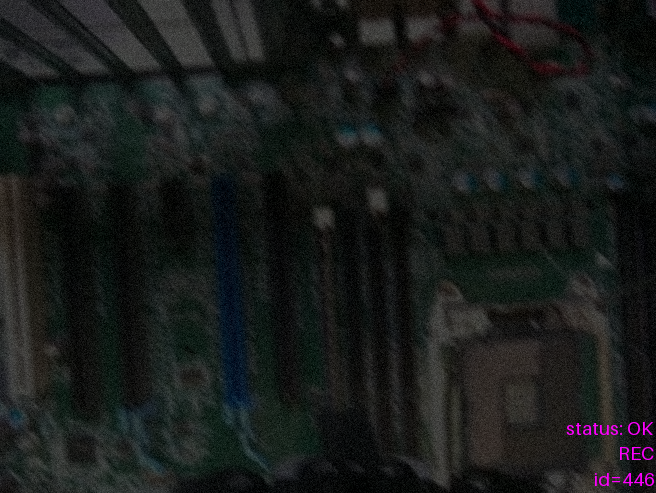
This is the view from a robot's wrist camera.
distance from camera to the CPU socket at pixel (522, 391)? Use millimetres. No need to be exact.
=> 219
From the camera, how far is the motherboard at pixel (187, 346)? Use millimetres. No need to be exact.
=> 211
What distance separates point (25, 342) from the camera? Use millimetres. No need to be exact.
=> 192
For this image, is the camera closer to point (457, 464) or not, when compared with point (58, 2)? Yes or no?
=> No.
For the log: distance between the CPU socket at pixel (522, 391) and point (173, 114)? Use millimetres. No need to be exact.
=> 184
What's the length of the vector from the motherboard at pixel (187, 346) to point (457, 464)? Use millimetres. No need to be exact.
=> 121
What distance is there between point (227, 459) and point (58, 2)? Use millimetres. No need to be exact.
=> 176
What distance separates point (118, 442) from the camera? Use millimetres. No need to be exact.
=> 210
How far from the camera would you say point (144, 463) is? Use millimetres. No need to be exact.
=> 210
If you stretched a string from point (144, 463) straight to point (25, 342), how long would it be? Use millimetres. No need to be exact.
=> 68
